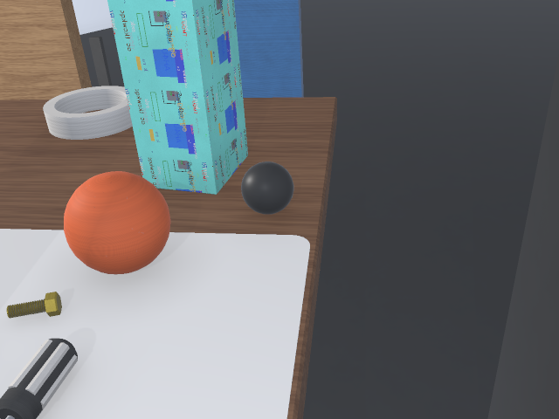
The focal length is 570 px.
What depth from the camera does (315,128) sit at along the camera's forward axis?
574mm

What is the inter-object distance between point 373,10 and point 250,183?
3890mm

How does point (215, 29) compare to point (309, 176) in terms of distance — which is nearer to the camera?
point (215, 29)

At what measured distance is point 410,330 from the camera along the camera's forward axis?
4.002 ft

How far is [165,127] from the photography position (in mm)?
447

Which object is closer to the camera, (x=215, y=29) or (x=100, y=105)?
(x=215, y=29)

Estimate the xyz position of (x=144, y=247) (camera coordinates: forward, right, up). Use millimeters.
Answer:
(348, -83, -23)

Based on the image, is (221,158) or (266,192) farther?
(221,158)

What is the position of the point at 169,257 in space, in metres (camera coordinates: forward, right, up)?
(0.390, -0.076, -0.033)

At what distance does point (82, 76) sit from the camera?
1.412m

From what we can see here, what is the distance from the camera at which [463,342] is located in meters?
1.180

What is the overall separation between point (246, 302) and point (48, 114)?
1.176 ft

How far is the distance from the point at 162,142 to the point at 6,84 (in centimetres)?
116.9

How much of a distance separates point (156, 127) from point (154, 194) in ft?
0.355

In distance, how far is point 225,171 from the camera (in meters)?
0.478

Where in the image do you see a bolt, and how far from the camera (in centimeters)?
[37,307], 33.9 centimeters

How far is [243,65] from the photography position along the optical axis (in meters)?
2.331

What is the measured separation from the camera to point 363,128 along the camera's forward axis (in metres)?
2.183
